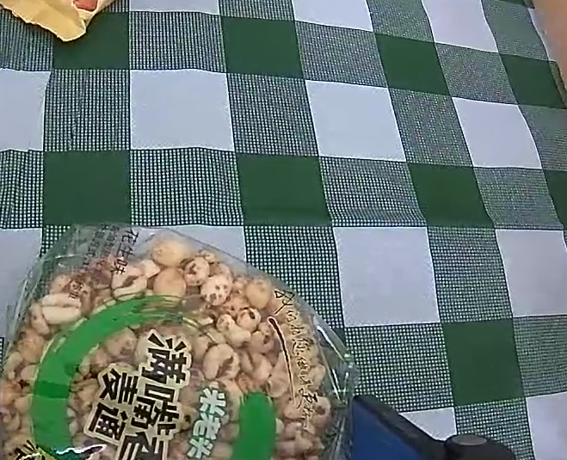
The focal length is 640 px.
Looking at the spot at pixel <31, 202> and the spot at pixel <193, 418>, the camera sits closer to the spot at pixel <193, 418>.
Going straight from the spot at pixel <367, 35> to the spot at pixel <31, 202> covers 14.2 centimeters.
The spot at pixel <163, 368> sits 13.0 centimeters from the camera.
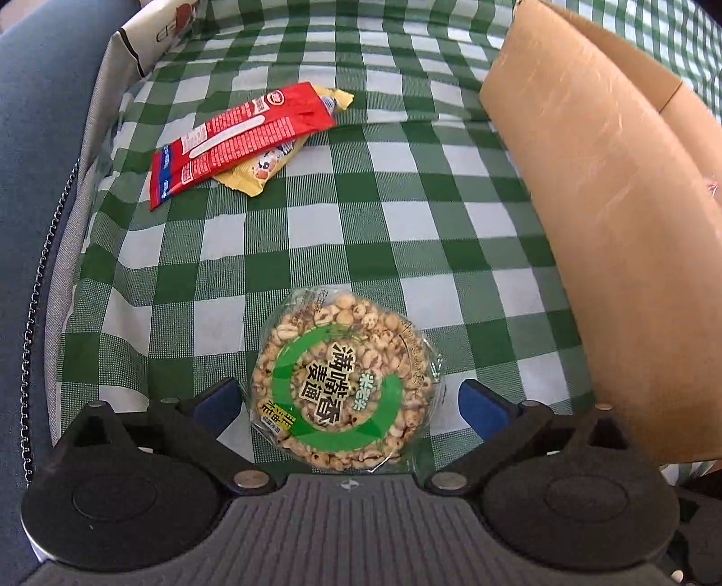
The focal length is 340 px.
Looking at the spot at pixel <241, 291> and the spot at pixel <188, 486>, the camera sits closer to the spot at pixel <188, 486>.
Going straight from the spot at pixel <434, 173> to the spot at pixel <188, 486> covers 23.9 centimeters.
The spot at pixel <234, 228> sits 19.7 centimeters from the camera.
